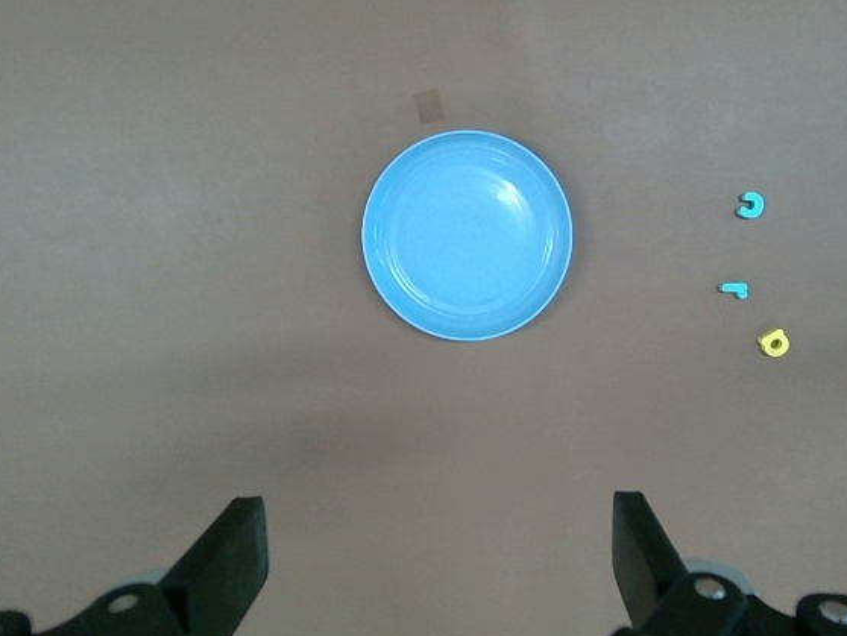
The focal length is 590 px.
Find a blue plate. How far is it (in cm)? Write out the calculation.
Position in the image: (466, 236)
Opposite edges: (360, 236), (573, 236)
Size in pixels = 573 − 360 = 213 px
Real size ≈ 20.0 cm
Depth = focal length × real size ÷ size in pixels = 590 × 20.0 ÷ 213 = 55.4 cm
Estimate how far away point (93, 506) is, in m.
0.611
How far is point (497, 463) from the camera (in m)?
0.604
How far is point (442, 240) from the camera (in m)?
0.570
